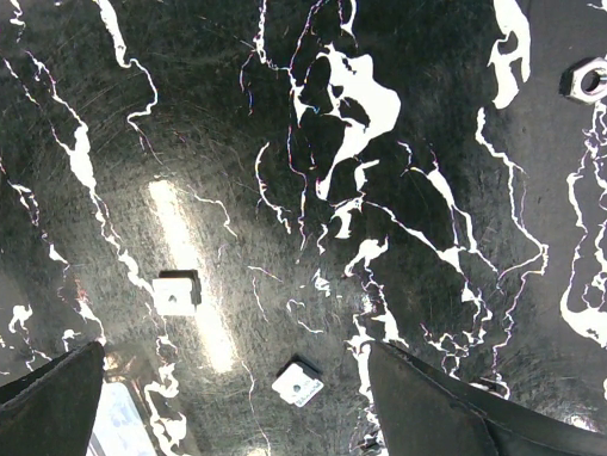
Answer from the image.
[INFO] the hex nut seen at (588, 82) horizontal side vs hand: right
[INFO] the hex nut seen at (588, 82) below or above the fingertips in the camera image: above
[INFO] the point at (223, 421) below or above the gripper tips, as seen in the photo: below
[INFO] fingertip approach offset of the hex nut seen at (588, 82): 8.1 cm
